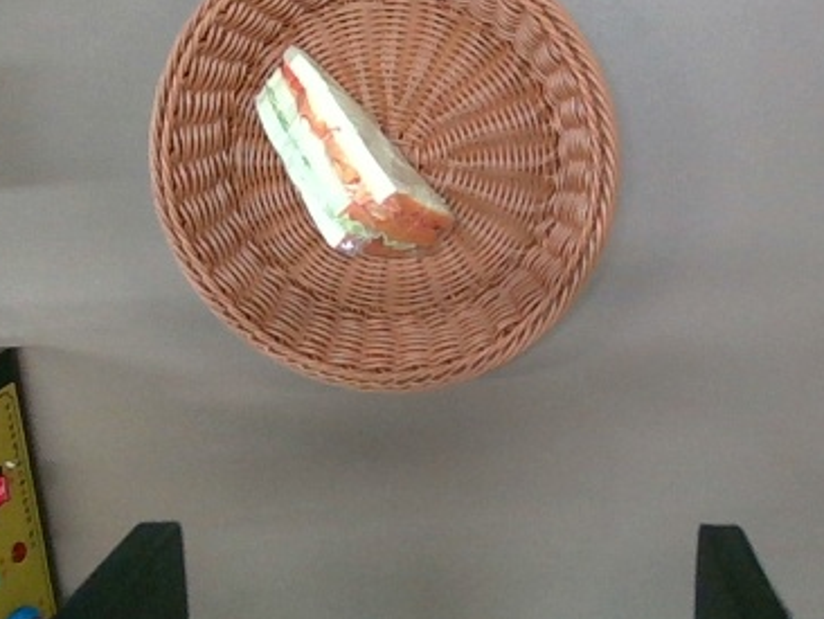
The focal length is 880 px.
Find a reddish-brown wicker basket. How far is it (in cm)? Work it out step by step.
Position in the image: (464, 57)
Opposite edges: (151, 155), (615, 155)
Apparent size = 615 - 151 = 464 px
True size ≈ 28.9 cm
Depth = focal length · true size / apparent size = 880 · 28.9 / 464 = 54.8 cm
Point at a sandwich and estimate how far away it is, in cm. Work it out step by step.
Position in the image: (368, 203)
Opposite edges: (301, 198), (380, 131)
Apparent size = √((380 - 301)² + (198 - 131)²) = 104 px
True size ≈ 6.0 cm
Depth = focal length · true size / apparent size = 880 · 6.0 / 104 = 50.8 cm
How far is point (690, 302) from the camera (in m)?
0.618
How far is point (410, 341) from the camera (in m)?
0.595
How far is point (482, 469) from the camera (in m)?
0.646
